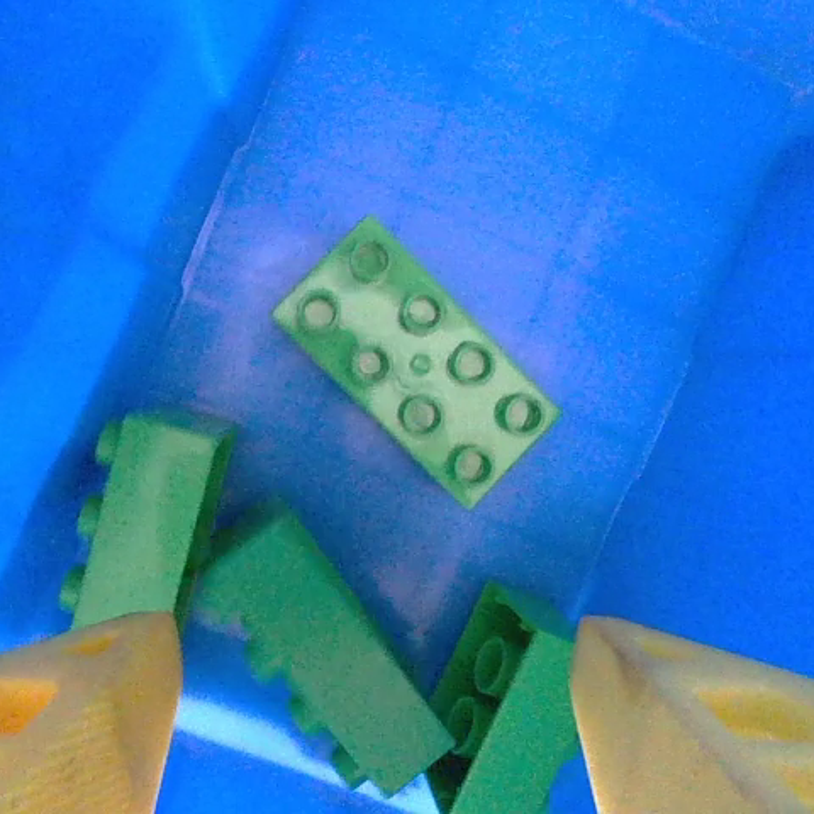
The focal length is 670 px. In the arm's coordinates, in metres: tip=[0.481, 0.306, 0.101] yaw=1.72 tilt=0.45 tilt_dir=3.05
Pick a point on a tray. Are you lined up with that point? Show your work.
Tray: at (711, 221)
Where the gripper would land: (344, 530)
Error right in the image ~ 0.095 m
Error up in the image ~ 0.080 m
Image right, in the arm's axes = (cos(yaw), sin(yaw)) = (cos(1.72), sin(1.72)) = (-0.149, 0.989)
Image up, in the arm's axes = (-sin(yaw), cos(yaw)) = (-0.989, -0.149)
Move = error right * image right + error up * image up = 0.095 * (-0.149, 0.989) + 0.080 * (-0.989, -0.149) = (-0.093, 0.082) m
New position = tip + move = (0.481, 0.306) + (-0.093, 0.082) = (0.388, 0.388) m
Distance to move = sqrt((-0.093)**2 + 0.082**2) = 0.124 m
Lined up (within 0.02 m)? 0.124 >= 0.02, so no
